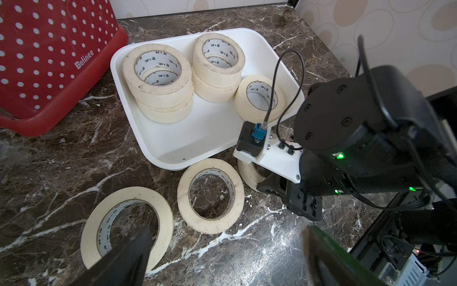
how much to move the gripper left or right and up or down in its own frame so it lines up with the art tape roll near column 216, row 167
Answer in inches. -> Left by 0.7 inches / down by 3.2 inches
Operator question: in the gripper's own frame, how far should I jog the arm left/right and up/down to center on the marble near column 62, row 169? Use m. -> Left by 0.273 meters / down by 0.069 meters
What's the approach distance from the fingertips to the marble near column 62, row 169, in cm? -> 15.6 centimeters
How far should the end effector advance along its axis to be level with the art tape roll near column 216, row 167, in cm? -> 17.8 centimeters
